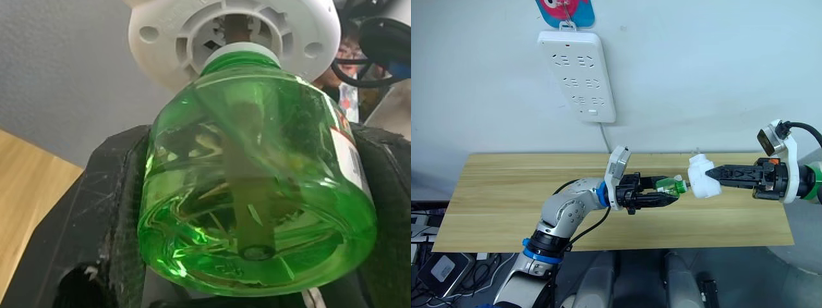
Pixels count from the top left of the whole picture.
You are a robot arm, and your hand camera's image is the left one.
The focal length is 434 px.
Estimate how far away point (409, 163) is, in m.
0.073
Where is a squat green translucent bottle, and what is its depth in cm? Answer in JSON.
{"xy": [255, 178], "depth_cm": 6.7}
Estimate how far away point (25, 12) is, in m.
0.639
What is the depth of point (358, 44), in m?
0.308
